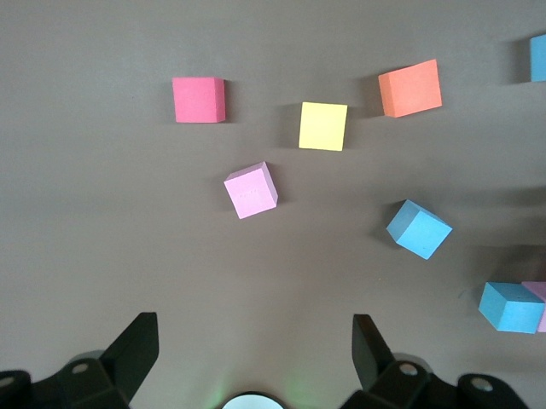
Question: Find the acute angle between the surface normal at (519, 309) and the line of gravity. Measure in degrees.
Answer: About 1 degree

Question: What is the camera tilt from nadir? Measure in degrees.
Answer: About 18 degrees

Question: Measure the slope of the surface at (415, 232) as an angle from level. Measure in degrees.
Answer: About 2 degrees

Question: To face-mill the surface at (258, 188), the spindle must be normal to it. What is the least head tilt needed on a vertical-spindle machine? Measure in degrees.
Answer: About 2 degrees

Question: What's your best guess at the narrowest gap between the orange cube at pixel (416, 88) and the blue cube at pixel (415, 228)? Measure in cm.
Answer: About 13.7 centimeters

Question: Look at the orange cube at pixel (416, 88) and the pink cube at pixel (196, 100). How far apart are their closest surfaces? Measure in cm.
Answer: About 22.0 centimeters

